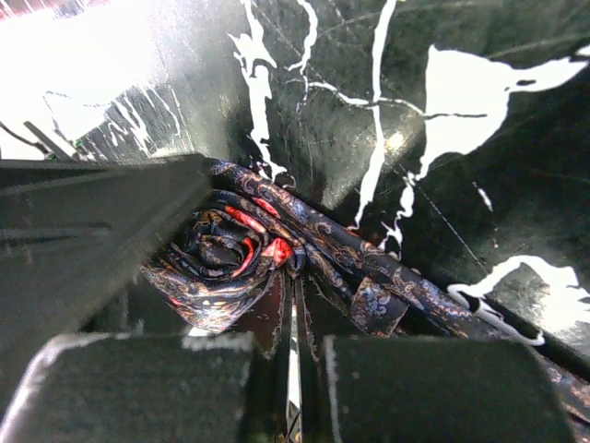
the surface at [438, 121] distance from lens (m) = 0.060
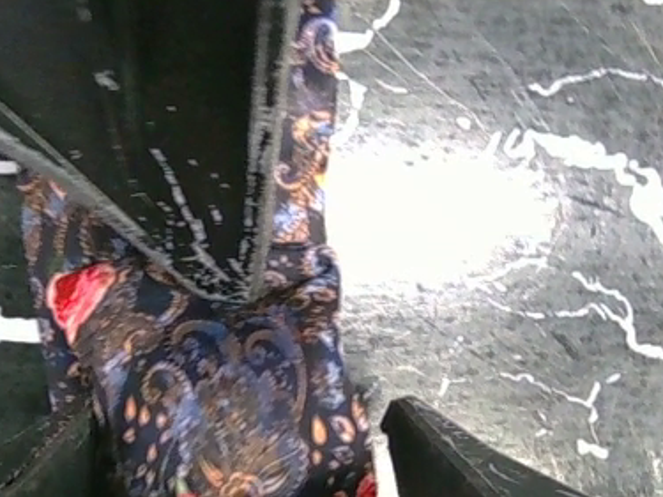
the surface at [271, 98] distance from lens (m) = 0.087
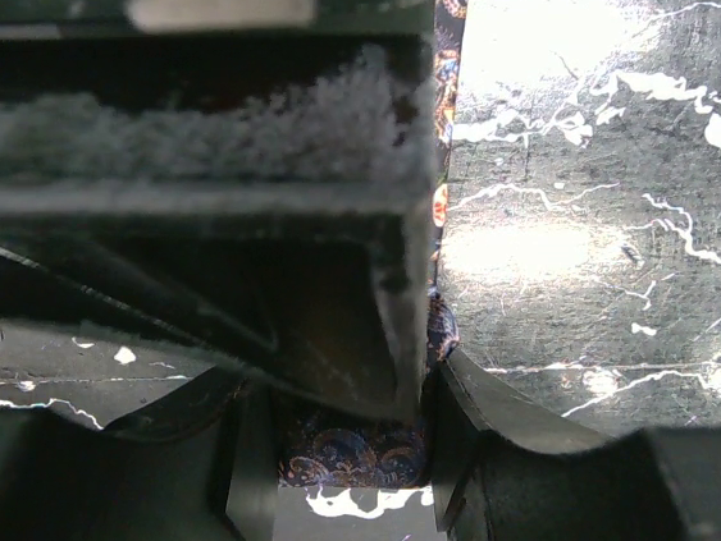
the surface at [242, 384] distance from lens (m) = 0.090
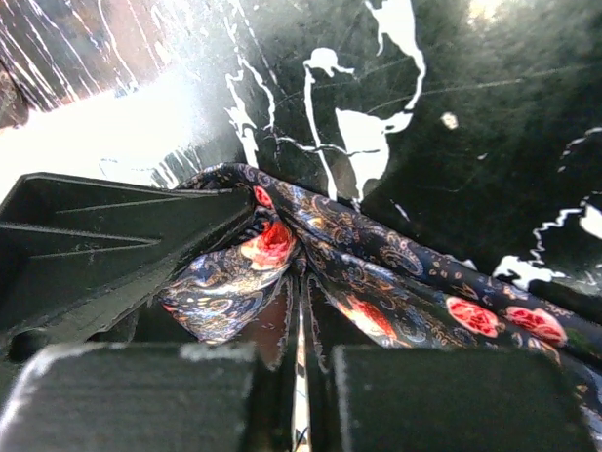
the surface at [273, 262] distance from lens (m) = 0.131
